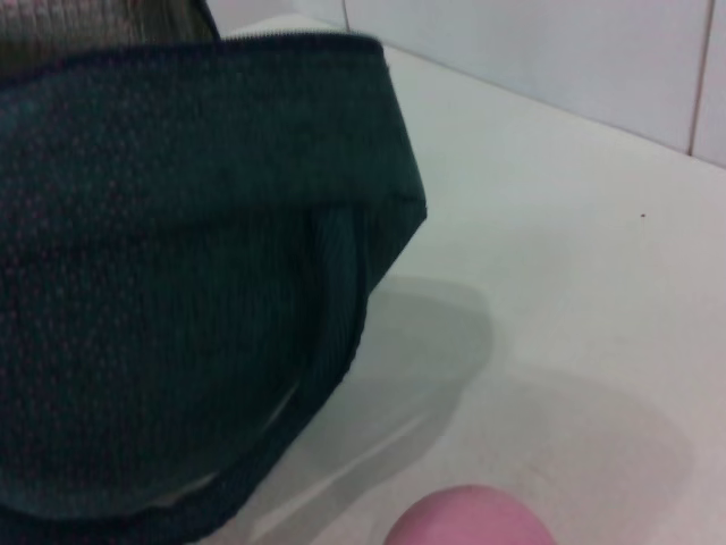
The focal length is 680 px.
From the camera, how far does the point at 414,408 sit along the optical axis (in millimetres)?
301

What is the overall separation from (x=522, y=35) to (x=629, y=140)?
0.109 meters

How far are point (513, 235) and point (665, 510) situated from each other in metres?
0.182

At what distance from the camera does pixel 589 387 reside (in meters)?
0.300

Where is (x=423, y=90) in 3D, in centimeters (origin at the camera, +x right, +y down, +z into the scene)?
(4.4, -15.3, 57.0)

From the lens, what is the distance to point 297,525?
0.262 metres

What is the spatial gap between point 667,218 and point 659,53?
0.107 meters

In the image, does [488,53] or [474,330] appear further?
[488,53]

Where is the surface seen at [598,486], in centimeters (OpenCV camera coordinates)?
(8.6, 8.0, 26.1)

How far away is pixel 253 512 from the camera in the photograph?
0.879ft

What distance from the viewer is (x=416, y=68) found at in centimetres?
60.2

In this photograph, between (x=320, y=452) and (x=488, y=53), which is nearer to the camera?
(x=320, y=452)

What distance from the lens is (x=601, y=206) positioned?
409 mm

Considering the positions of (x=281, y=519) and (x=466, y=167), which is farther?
(x=466, y=167)

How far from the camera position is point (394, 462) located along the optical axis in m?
0.280

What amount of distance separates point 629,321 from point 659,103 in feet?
0.598

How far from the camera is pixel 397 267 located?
0.382 m
